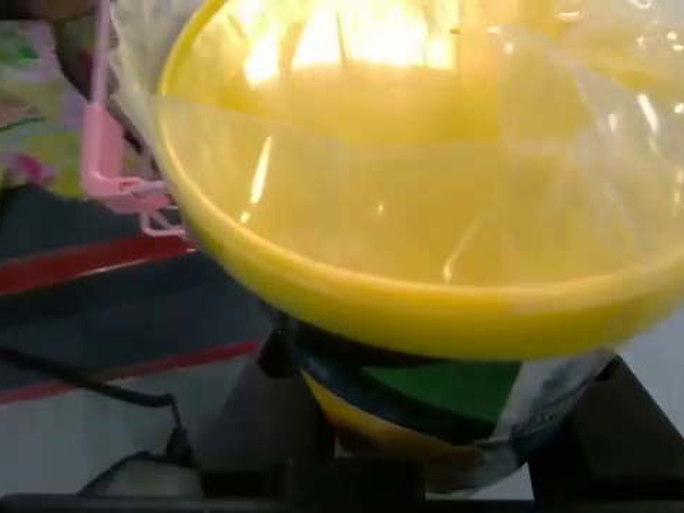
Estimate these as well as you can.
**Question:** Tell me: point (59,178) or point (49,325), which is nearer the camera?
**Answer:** Point (59,178)

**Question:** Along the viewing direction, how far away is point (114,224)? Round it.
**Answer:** 58 cm

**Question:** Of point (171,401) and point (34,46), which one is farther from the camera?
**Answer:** Point (171,401)

